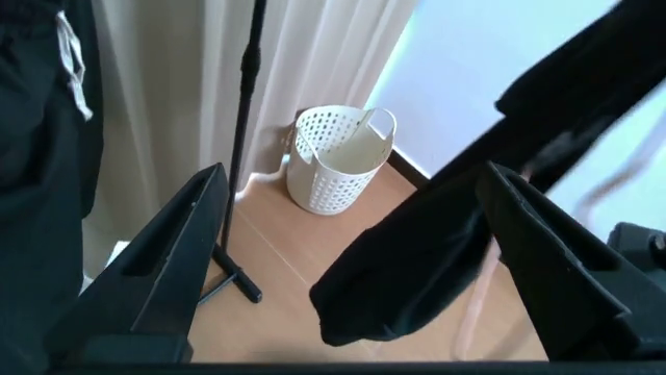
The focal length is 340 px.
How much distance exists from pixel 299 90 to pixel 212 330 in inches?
32.72

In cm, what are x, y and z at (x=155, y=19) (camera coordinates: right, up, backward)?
(-34.8, 33.6, -67.1)

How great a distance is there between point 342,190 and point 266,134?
353 millimetres

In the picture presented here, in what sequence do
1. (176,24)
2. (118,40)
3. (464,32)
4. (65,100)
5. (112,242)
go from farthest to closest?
(464,32)
(112,242)
(176,24)
(118,40)
(65,100)

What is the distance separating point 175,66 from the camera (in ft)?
2.482

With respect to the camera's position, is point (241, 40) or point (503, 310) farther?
point (503, 310)

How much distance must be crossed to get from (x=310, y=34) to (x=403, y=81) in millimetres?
686

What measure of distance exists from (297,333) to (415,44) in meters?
1.229

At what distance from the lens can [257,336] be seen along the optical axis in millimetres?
1084

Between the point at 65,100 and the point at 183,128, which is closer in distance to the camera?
the point at 65,100

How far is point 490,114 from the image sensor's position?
1.365 metres

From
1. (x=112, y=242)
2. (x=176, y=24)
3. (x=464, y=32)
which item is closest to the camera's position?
(x=176, y=24)

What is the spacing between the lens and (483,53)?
1276 millimetres

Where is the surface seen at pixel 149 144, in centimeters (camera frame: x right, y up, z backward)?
(-49.0, 11.8, -91.5)

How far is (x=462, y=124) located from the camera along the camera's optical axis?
1.454m

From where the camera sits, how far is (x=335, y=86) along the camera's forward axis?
138.9 cm

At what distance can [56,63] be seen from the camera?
38.5 centimetres

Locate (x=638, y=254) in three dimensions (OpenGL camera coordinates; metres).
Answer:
(0.448, -0.097, -0.491)

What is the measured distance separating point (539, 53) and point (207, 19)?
1.090 metres

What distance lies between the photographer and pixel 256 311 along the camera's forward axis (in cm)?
113.1

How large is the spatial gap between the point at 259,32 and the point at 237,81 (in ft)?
1.379

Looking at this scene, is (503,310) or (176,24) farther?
(503,310)

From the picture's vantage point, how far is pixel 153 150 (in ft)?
3.132
